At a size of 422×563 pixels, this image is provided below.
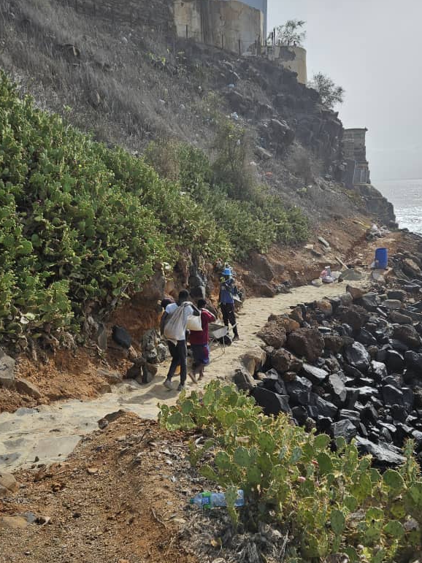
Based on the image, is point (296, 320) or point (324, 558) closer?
point (324, 558)

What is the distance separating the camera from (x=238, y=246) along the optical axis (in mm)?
13379

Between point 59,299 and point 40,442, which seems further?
point 59,299

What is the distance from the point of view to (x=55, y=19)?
65.8 ft

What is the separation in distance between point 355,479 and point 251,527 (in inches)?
30.0

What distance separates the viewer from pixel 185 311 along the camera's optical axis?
6.50 metres

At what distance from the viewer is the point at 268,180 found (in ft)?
73.4

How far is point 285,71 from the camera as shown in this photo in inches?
1334

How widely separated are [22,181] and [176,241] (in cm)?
320

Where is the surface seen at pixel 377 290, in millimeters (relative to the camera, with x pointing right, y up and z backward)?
(5224, -307, -14874)

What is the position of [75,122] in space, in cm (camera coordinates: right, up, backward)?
(-369, 432, -1342)

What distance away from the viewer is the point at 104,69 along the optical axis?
60.4 ft

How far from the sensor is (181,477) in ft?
10.9

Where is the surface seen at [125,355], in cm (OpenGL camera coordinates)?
(-126, -108, -696)

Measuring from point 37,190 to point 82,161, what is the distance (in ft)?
5.55

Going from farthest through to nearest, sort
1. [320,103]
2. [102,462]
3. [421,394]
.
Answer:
[320,103] → [421,394] → [102,462]

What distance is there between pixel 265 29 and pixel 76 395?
41490mm

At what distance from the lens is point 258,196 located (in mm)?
17844

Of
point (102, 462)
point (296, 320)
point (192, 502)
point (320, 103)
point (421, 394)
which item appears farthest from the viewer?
point (320, 103)

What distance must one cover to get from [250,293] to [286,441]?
30.9 feet

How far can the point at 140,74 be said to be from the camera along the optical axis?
21.5 meters

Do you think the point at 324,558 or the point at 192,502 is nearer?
the point at 324,558

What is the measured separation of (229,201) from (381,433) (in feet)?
33.5
